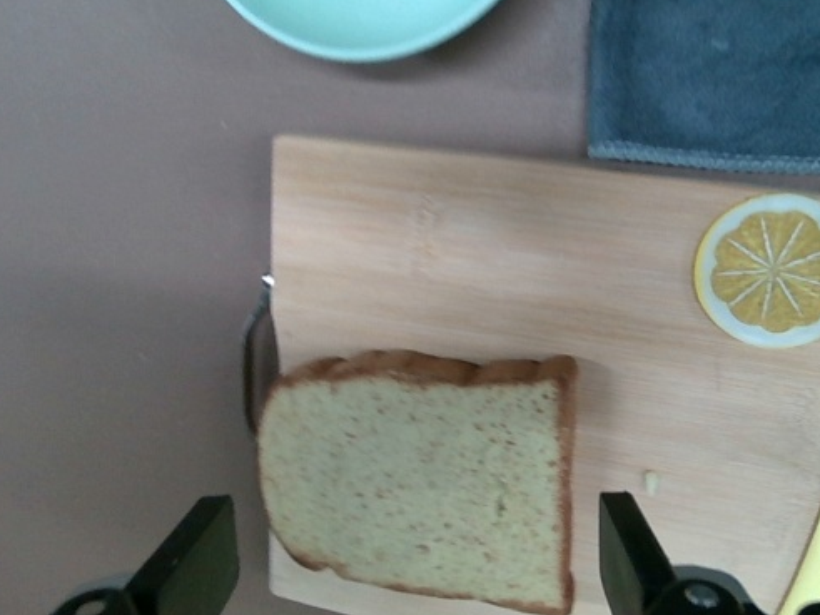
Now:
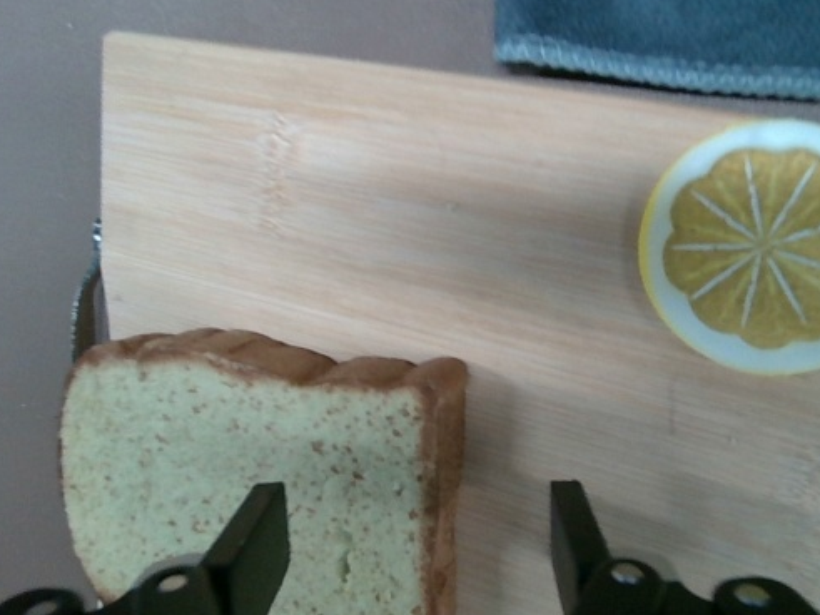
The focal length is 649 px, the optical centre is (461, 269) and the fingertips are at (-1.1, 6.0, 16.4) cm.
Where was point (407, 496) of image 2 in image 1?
[548, 452]
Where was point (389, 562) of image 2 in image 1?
[535, 498]
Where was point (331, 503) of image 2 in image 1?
[490, 464]
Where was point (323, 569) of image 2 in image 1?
[484, 510]
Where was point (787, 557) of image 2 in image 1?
[793, 459]
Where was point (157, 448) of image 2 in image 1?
[346, 442]
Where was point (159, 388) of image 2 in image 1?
[348, 399]
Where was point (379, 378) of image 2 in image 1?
[523, 375]
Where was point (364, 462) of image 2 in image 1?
[516, 433]
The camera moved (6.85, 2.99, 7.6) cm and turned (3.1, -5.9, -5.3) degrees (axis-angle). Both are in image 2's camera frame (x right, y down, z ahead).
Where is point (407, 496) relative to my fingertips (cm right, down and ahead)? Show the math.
Match in image 1: (548, 452)
Lens distortion: small
Without the rotation = (548, 452) rotated by (-3.1, 5.9, 5.3) degrees = (600, 505)
Parallax in x = 600 - 407 = 193 px
Pixels from centre = 600 - 461 = 139 px
Depth = (focal length × move right - pixels from centre × move ahead) / parallax = (649 × 6.85 - 139 × 7.6) / 193 = (4445.65 - 1056.4) / 193 = 3389.25 / 193 = 17.6 cm
Right of the camera = (x - centre x) × depth / focal length = (407 - 461) × 17.6 / 649 = -1.5 cm
Down from the camera = (y - centre y) × depth / focal length = (496 - 269) × 17.6 / 649 = 6.2 cm
Offset = (right, down, depth) - fingertips = (-1.5, 6.2, 17.6) - (-1.1, 6.0, 16.4) = (-0.4, 0.2, 1.2) cm
If I closed now, would that point be between the fingertips? maybe
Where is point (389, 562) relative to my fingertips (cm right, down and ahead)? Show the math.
Match in image 1: (535, 498)
Lens distortion: small
Without the rotation = (535, 498) rotated by (-3.1, 5.9, 5.3) degrees = (582, 552)
Parallax in x = 582 - 389 = 193 px
Pixels from centre = 582 - 461 = 121 px
Depth = (focal length × move right - pixels from centre × move ahead) / parallax = (649 × 6.85 - 121 × 7.6) / 193 = (4445.65 - 919.6) / 193 = 3526.05 / 193 = 18.3 cm
Right of the camera = (x - centre x) × depth / focal length = (389 - 461) × 18.3 / 649 = -2.0 cm
Down from the camera = (y - centre y) × depth / focal length = (562 - 269) × 18.3 / 649 = 8.3 cm
Offset = (right, down, depth) - fingertips = (-2.0, 8.3, 18.3) - (-1.1, 6.0, 16.4) = (-0.9, 2.3, 1.9) cm
If I closed now, would that point be between the fingertips? no
